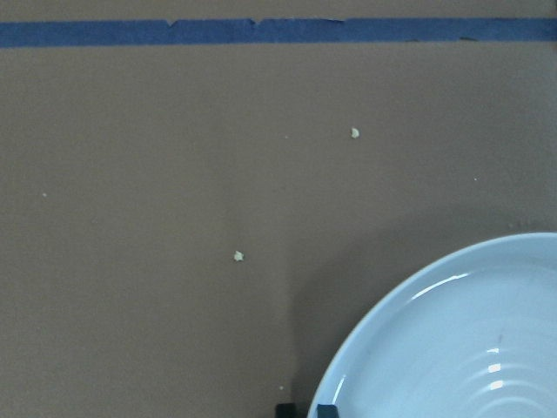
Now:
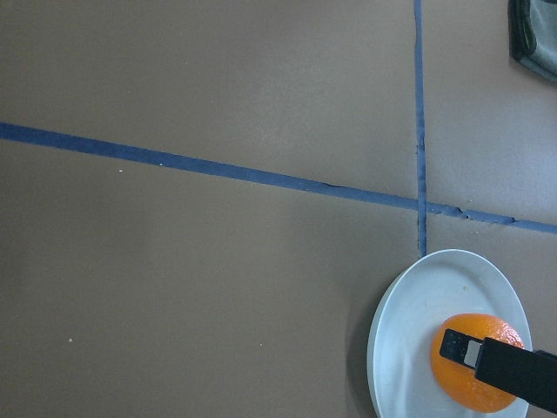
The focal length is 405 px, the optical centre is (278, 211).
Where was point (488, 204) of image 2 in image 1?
out of view
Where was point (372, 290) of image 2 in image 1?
out of view
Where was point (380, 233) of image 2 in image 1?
out of view
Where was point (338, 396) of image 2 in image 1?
out of view
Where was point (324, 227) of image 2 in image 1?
out of view
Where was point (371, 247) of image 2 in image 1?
out of view
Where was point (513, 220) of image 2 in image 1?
out of view
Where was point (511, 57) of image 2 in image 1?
out of view
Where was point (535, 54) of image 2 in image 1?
out of view
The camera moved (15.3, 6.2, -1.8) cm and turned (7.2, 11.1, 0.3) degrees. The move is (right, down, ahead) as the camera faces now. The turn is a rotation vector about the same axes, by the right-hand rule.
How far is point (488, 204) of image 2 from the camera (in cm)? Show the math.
In image 1: out of view, so can't triangulate
Depth by eye ≈ 41.6 cm
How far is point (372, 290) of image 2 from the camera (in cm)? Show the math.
In image 1: out of view, so can't triangulate
Depth by eye ≈ 33.7 cm
